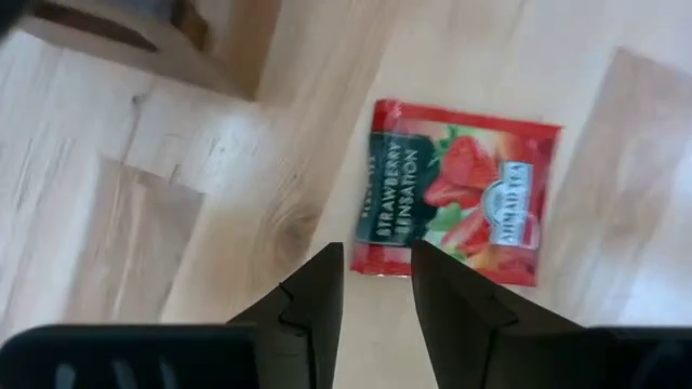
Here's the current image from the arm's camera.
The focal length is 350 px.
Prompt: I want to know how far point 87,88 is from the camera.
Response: Point 87,88 sits about 126mm away.

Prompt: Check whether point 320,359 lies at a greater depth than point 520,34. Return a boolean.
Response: false

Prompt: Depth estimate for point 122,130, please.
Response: Looks like 128mm.

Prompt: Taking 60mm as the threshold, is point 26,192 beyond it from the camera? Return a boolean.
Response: true

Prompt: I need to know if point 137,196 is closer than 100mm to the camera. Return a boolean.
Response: false

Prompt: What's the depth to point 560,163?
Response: Approximately 142mm.

